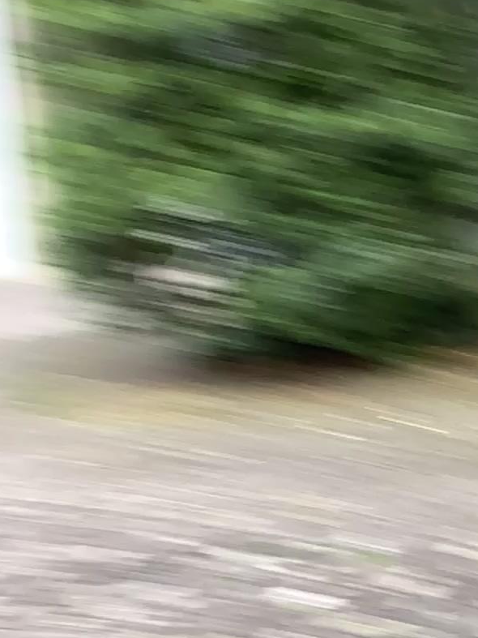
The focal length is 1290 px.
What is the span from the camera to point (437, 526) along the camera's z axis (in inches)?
182

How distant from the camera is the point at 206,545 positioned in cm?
470

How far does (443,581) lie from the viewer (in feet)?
13.3

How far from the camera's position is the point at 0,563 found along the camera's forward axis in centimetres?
479
